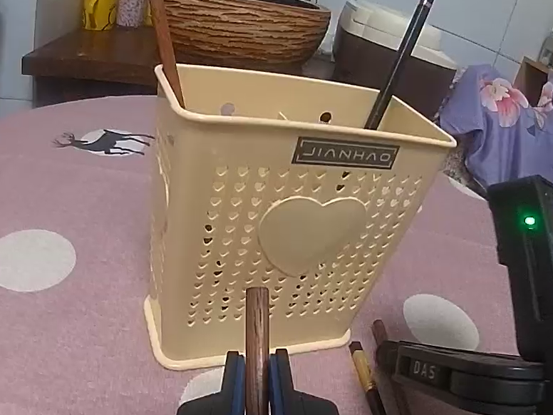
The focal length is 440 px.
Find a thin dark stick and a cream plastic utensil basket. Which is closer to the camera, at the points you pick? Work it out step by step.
Thin dark stick: pixel (412, 32), depth ≈ 23.4 cm
Cream plastic utensil basket: pixel (270, 187), depth ≈ 18.2 cm
Comparison: 18.2 < 23.4
Closer: cream plastic utensil basket
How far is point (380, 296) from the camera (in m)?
0.34
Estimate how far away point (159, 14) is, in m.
0.17
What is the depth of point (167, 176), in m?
0.18
